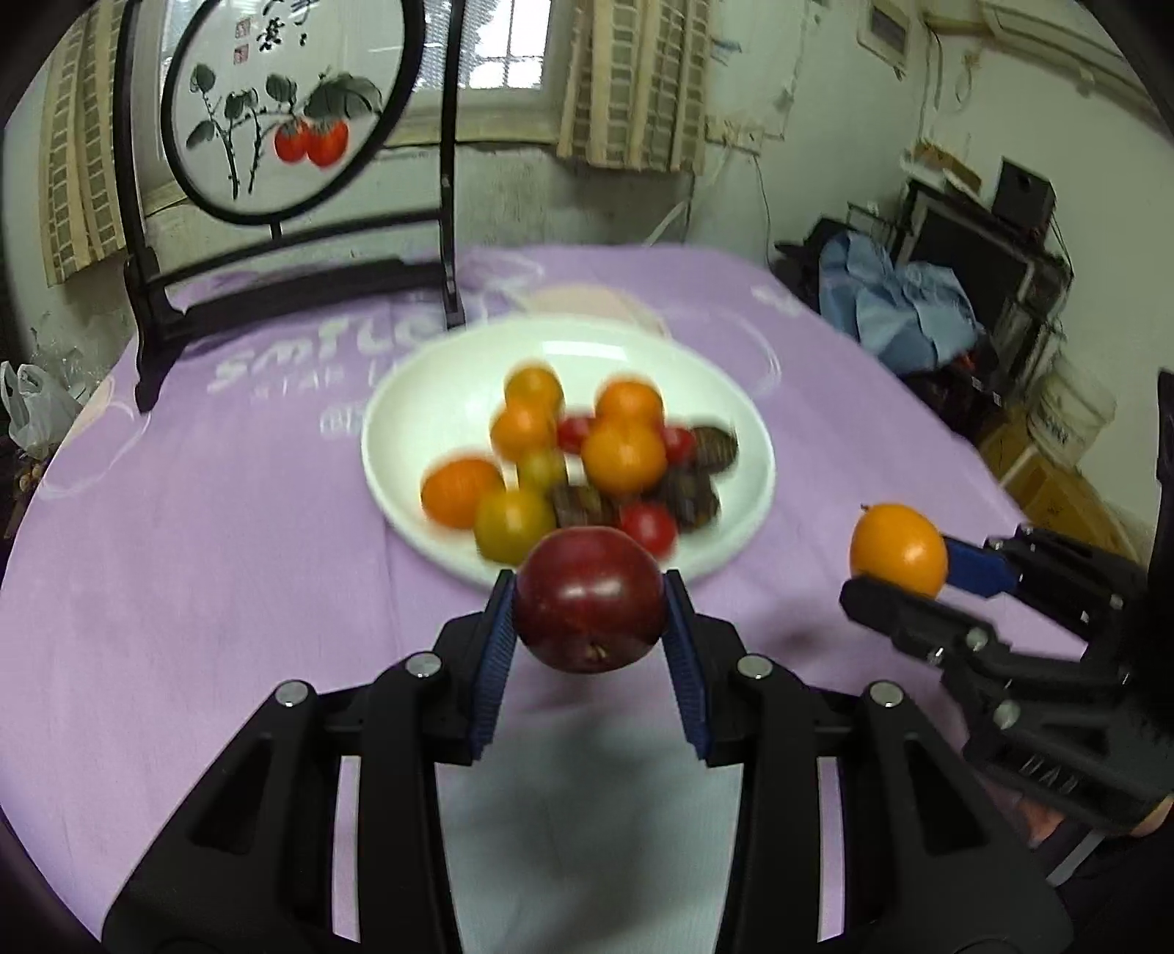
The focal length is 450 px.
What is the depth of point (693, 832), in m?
0.138
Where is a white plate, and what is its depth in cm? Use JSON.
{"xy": [412, 412], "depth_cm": 27.9}
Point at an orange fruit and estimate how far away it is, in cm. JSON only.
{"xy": [897, 549], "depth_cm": 11.4}
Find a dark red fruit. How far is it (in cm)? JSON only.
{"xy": [589, 599], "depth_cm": 9.6}
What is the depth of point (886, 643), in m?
0.205
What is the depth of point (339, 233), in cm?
33.2
